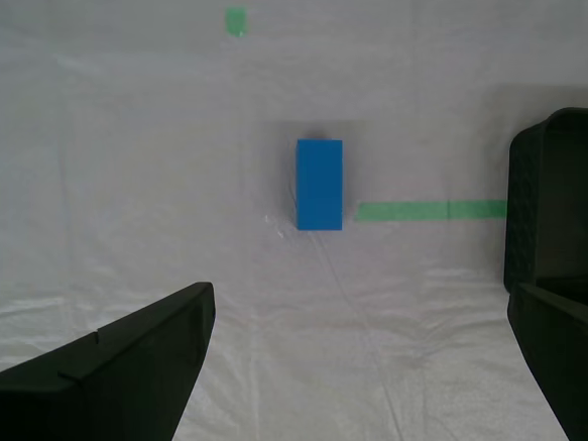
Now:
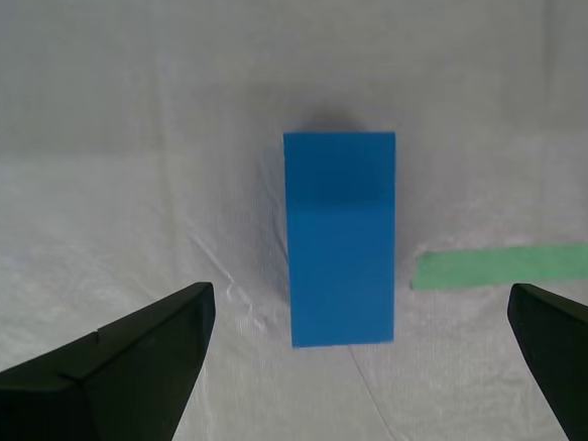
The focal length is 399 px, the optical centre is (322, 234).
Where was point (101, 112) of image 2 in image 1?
[213, 132]
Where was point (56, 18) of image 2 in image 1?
[199, 93]
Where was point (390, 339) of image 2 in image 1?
[339, 229]
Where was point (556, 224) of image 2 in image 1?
[426, 191]
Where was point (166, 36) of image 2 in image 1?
[245, 101]
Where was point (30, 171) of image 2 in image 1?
[179, 157]
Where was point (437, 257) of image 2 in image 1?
[367, 205]
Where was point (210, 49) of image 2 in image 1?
[263, 107]
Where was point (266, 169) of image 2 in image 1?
[286, 159]
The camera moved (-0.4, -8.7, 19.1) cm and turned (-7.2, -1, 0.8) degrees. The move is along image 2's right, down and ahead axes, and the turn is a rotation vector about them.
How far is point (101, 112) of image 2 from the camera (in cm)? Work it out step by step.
In image 1: (213, 132)
Lens distortion: small
With the camera's turn undone = (213, 132) rotated by (7.2, 1, -0.8) degrees = (214, 79)
Disparity in x = 214 - 101 = 113 px
Pixels from centre = 214 - 322 = -108 px
Depth = (focal length * move right - pixels from centre * move ahead) / disparity = (399 * (-0.4) - (-108) * 19.1) / 113 = (-159.6 - (-2062.8)) / 113 = 1903.2 / 113 = 16.8 cm
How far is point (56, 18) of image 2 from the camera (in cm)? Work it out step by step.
In image 1: (199, 93)
Lens distortion: small
With the camera's turn undone = (199, 93) rotated by (7.2, 1, -0.8) degrees = (198, 36)
Disparity in x = 198 - 56 = 142 px
Pixels from centre = 198 - 322 = -124 px
Depth = (focal length * move right - pixels from centre * move ahead) / disparity = (399 * (-0.4) - (-124) * 19.1) / 142 = (-159.6 - (-2368.4)) / 142 = 2208.8 / 142 = 15.6 cm
